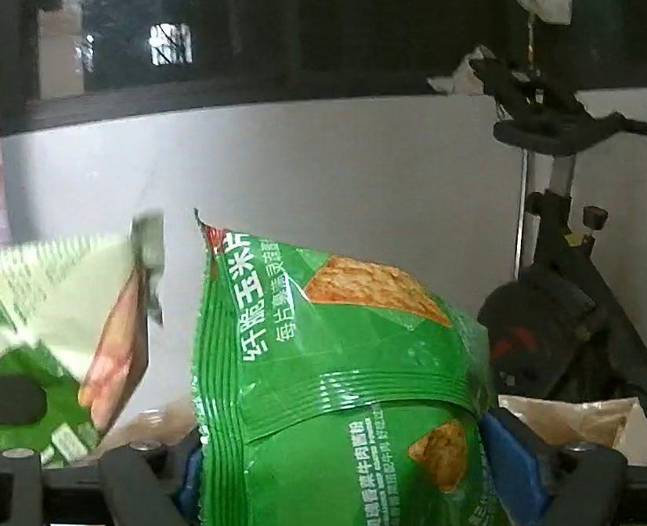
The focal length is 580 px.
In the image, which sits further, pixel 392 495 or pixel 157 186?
pixel 157 186

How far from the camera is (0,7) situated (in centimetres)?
115.6

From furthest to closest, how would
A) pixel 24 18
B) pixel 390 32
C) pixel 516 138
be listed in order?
pixel 390 32 → pixel 24 18 → pixel 516 138

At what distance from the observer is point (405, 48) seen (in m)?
1.530

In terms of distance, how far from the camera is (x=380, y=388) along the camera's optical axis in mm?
113

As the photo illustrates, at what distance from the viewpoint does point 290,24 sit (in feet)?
4.643

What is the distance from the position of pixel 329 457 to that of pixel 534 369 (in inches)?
49.79

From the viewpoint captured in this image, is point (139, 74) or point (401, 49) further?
point (401, 49)

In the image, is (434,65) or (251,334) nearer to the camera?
(251,334)

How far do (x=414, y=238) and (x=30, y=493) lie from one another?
1.445m

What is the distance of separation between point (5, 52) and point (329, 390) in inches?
55.51

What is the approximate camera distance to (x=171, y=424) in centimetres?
37.9

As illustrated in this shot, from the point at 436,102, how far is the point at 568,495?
1495 millimetres

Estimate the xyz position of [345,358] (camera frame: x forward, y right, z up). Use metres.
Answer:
(0.117, 0.004, -0.019)

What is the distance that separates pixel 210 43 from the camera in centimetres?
135.9

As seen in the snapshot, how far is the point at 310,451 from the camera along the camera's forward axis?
106 mm

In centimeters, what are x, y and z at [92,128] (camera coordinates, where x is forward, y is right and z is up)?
(116.1, -49.4, 28.6)

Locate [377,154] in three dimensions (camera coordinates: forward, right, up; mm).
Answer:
(1427, 131, 269)

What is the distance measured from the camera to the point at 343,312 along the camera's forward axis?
4.94 inches

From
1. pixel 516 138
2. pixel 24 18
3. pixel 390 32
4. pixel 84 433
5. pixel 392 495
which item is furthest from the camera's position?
pixel 390 32

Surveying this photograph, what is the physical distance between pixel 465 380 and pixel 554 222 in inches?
45.37

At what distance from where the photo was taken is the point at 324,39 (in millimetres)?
1450

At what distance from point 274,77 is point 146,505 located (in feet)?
4.706
